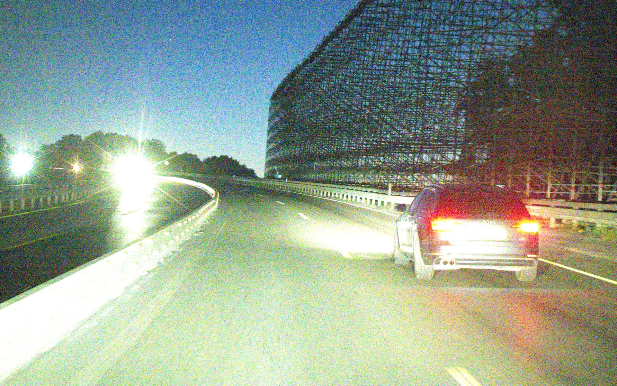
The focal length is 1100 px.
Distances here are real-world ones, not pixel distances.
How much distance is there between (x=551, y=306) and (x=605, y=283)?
136 inches

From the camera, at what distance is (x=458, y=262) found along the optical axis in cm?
1467

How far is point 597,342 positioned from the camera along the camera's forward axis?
10.8m

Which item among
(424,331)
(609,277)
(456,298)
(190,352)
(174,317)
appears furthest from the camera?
(609,277)

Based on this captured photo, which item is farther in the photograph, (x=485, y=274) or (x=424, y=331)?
(x=485, y=274)

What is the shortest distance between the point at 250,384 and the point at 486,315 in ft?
16.7

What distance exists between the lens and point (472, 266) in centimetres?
1460

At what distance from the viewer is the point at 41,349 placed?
900 cm

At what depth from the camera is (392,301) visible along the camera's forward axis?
13845mm

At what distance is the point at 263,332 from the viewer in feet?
35.7

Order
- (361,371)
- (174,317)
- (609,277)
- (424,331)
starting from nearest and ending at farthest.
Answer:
1. (361,371)
2. (424,331)
3. (174,317)
4. (609,277)

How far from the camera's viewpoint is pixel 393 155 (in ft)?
248

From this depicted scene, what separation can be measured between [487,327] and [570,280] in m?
6.31

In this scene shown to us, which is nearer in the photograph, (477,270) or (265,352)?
(265,352)

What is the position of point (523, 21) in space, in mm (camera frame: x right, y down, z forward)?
(9378, -7189, 47609)

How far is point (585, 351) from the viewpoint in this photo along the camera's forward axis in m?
10.2

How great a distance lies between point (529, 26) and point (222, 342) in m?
45.2

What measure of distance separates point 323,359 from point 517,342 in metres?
2.30

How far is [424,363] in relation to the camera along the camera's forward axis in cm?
929

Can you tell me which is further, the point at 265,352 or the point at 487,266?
the point at 487,266

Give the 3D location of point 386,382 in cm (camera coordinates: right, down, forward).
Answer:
(61, 146, 839)

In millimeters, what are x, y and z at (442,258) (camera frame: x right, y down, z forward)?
(1833, 930, 14871)

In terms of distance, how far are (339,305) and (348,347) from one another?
10.4ft
